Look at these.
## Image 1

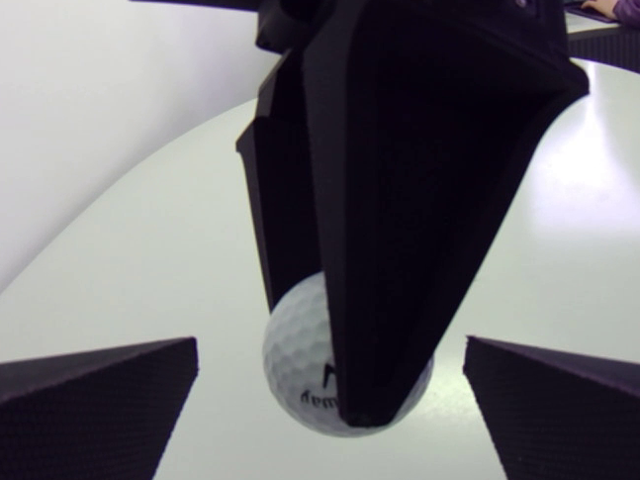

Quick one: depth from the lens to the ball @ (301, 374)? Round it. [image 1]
10 cm.
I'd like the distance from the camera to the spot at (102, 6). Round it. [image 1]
68 cm.
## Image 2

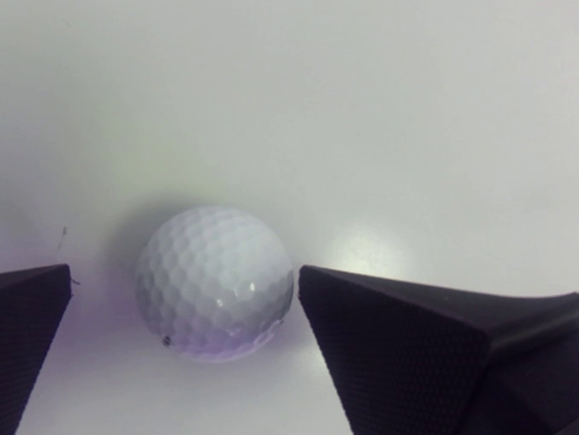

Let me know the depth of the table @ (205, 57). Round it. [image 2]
13 cm.
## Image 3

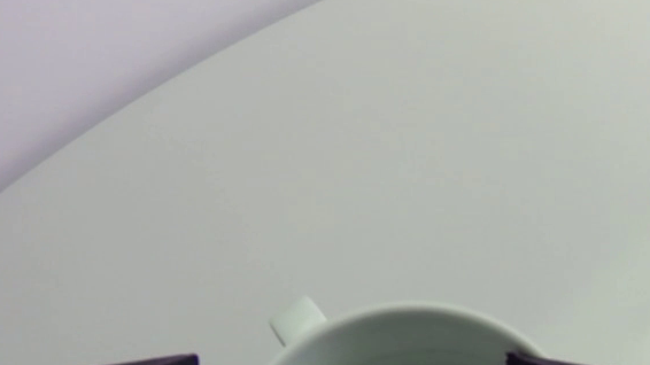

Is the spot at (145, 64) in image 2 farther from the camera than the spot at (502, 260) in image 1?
Nope.
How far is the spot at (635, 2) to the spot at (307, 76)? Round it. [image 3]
28 cm.
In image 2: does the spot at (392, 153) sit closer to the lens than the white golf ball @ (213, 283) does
Nope.
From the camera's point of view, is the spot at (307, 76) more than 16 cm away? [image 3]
Yep.
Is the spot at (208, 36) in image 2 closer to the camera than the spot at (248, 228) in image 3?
Yep.
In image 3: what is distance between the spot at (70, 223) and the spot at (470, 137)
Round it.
27 cm.
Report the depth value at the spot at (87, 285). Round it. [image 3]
29 cm.
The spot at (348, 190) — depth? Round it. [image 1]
7 cm.
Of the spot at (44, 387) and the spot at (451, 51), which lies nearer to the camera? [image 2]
The spot at (44, 387).
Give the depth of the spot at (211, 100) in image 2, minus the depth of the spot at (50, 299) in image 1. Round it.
-34 cm.
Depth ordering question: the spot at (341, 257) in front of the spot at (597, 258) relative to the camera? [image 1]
Yep.
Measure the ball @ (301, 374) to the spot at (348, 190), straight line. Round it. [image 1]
5 cm.
